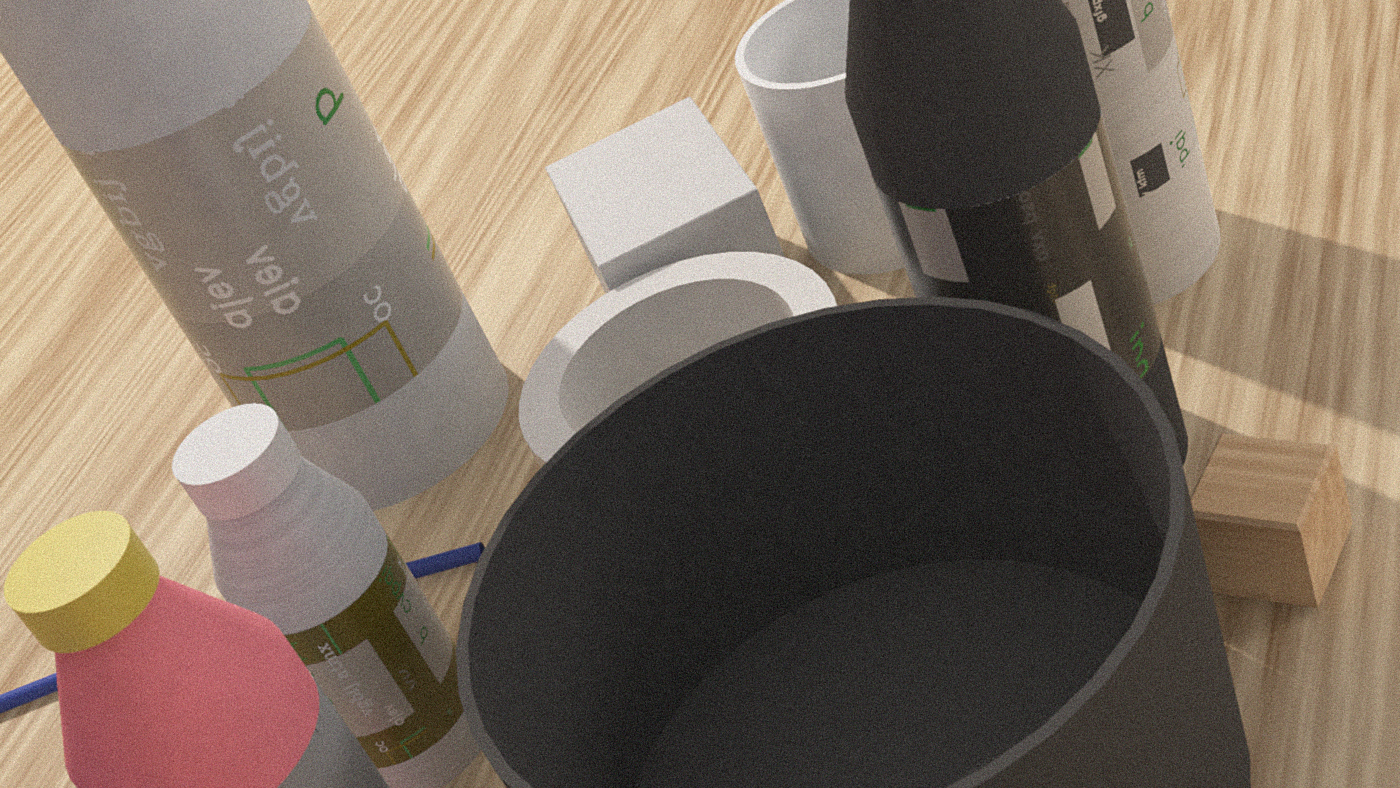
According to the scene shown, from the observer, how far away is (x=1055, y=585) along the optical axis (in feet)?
1.76

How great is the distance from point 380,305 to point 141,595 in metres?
0.22

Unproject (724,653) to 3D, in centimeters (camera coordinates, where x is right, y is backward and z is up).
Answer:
(0.7, -55.8, -7.3)

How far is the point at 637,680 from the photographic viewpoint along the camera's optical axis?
0.54m

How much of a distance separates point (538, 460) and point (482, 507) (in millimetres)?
74

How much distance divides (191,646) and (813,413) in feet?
0.58

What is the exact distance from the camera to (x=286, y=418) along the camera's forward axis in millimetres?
652

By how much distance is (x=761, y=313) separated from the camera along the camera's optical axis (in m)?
0.62

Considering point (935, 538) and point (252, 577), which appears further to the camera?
point (935, 538)

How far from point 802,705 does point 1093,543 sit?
0.09 meters

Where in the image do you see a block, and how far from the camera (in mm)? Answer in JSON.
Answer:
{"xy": [1271, 518], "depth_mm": 491}

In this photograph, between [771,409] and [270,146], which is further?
[270,146]

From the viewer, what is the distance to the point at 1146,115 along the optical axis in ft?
1.90

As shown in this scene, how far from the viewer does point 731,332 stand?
636 millimetres

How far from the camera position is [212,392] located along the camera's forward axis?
2.527ft

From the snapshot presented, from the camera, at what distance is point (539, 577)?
49.9cm

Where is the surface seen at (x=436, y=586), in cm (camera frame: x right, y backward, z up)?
(-8.4, -63.3, -6.1)

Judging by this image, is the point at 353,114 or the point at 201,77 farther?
the point at 353,114
